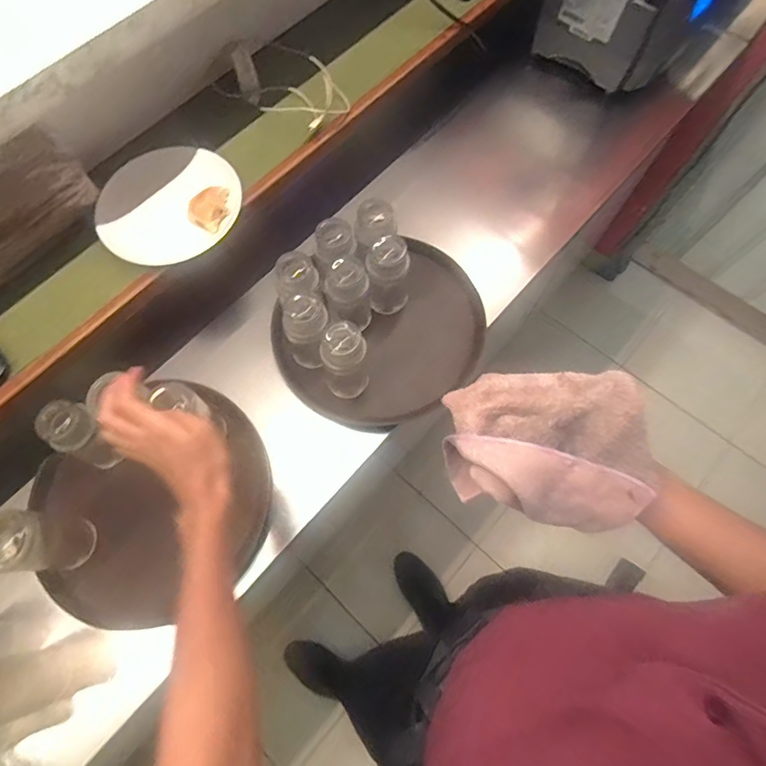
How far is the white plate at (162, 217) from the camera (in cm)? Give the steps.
Edges: (95, 204), (242, 204)
Physical span ≈ 20.6 cm
Apparent span = 242 − 95 = 147 px
Focal length ≈ 480 px
Distance = focal length × physical span ÷ apparent span = 480 × 20.6 ÷ 147 = 67.3 cm
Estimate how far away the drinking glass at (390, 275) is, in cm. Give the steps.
Edges: (387, 236), (387, 315)
Physical span ≈ 12.6 cm
Apparent span = 315 − 236 = 79 px
Distance = focal length × physical span ÷ apparent span = 480 × 12.6 ÷ 79 = 76.6 cm
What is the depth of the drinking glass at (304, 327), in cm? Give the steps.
Edges: (305, 294), (305, 368)
Physical span ≈ 11.2 cm
Apparent span = 368 − 294 = 74 px
Distance = focal length × physical span ÷ apparent span = 480 × 11.2 ÷ 74 = 72.6 cm
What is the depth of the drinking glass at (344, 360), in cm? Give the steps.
Edges: (337, 322), (353, 399)
Physical span ≈ 11.5 cm
Apparent span = √((353 − 337)² + (399 − 322)²) = 79 px
Distance = focal length × physical span ÷ apparent span = 480 × 11.5 ÷ 79 = 69.9 cm
